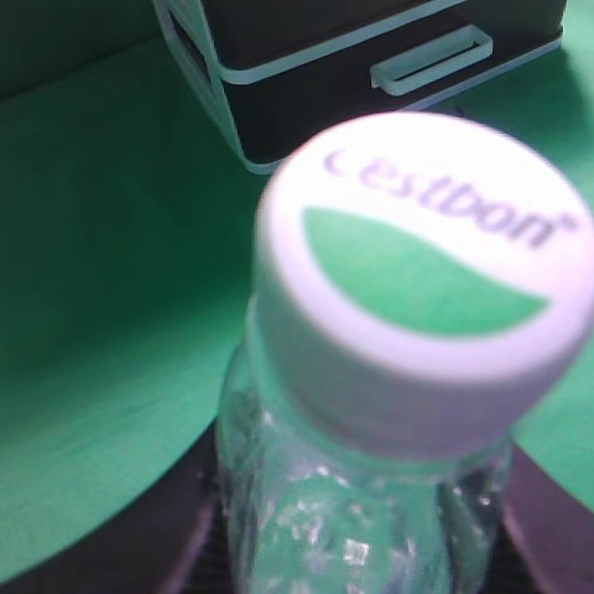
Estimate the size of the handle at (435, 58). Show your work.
Physical span ≈ 11.2 cm
Edge pixels: (372, 86), (489, 36)
Span in pixels = √((489 - 372)² + (86 - 36)²) = 127 px
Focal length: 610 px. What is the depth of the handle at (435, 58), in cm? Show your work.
Distance from the camera = focal length × physical span / span in pixels = 610 × 11.2 / 127 = 53.8 cm
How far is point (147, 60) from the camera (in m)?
0.627
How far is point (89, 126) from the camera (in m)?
0.573
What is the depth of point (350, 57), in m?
0.482
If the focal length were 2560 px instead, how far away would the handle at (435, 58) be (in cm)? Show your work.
Distance from the camera = focal length × physical span / span in pixels = 2560 × 11.2 / 127 = 225.8 cm
